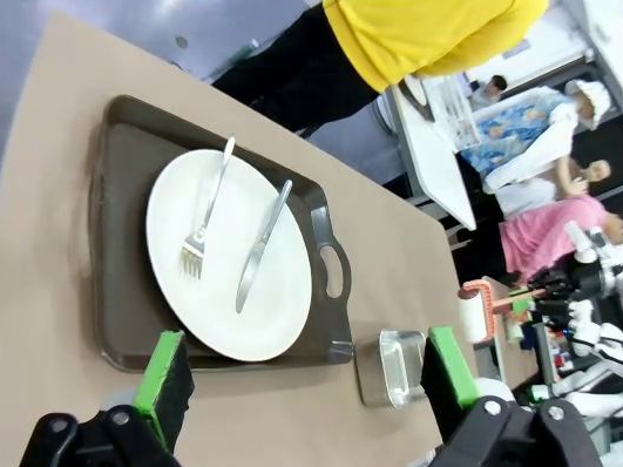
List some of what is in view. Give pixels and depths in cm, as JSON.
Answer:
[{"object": "plate", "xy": [230, 252], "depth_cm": 49.2}]

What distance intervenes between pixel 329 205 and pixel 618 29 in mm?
5250

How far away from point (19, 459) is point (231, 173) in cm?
40.1

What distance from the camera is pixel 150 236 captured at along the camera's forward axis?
39.4 cm

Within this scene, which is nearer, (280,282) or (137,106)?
(137,106)

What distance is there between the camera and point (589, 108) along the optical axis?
173.8 centimetres

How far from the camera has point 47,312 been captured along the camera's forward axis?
30.7 centimetres

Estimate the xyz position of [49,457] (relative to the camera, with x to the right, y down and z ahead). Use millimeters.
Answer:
(-58, 50, 73)

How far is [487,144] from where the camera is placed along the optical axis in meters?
2.139

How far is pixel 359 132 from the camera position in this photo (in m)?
3.211

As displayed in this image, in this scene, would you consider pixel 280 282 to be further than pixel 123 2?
No

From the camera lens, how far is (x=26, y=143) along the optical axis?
1.089 feet

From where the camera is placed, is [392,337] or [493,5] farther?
[493,5]

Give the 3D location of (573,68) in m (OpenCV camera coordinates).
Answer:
(3.239, -2.000, 4.284)

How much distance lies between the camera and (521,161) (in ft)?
6.252

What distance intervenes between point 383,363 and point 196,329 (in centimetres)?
31.2

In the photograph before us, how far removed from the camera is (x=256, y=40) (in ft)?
8.007

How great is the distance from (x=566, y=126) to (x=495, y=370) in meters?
1.269
